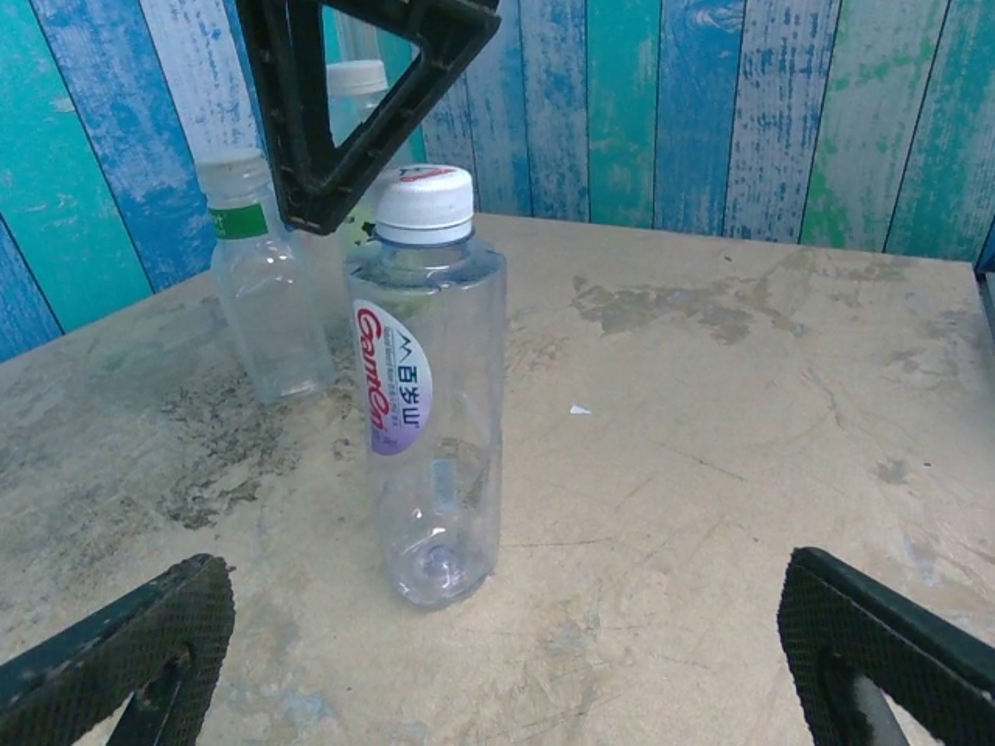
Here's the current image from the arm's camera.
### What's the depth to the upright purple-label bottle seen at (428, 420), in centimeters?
21.5 cm

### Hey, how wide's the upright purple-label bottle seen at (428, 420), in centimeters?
5.2 cm

